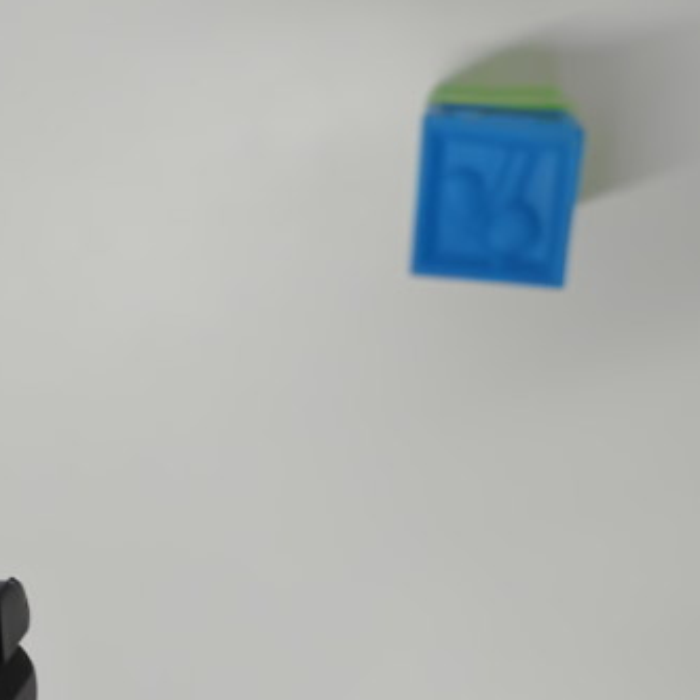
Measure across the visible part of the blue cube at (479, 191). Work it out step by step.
Real span ≈ 5.2 cm
Edge pixels: (420, 186), (576, 200)
Apparent span = √((576 − 420)² + (200 − 186)²) = 157 px
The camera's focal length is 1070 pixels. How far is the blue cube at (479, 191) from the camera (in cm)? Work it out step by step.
Distance = focal length × real span / apparent span = 1070 × 5.2 / 157 = 35.4 cm
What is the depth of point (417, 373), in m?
0.488
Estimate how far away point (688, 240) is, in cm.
46.8
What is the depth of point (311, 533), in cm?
51.3
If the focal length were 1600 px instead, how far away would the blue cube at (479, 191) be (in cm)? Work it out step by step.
Distance = focal length × real span / apparent span = 1600 × 5.2 / 157 = 53.0 cm
